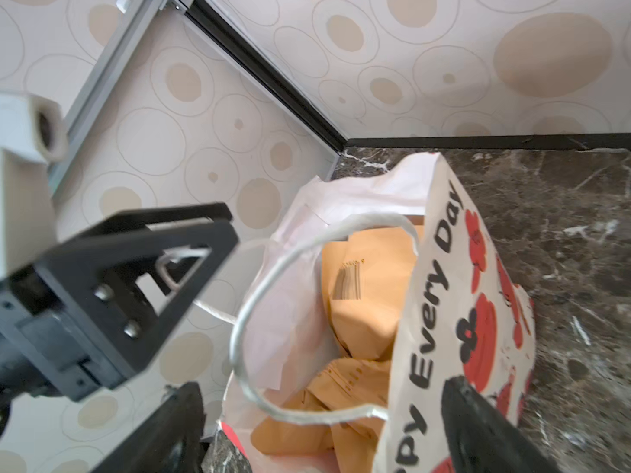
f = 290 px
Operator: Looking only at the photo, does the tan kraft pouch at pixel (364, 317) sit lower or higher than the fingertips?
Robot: In the photo, the tan kraft pouch at pixel (364, 317) appears higher than the fingertips.
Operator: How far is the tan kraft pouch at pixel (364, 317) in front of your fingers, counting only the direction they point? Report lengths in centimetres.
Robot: Around 13.1 cm to go.
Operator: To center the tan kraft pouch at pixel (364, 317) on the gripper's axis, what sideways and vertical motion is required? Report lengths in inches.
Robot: You'd move 1.5 in to the right and 3.6 in down.
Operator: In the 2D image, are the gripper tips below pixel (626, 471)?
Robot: No.
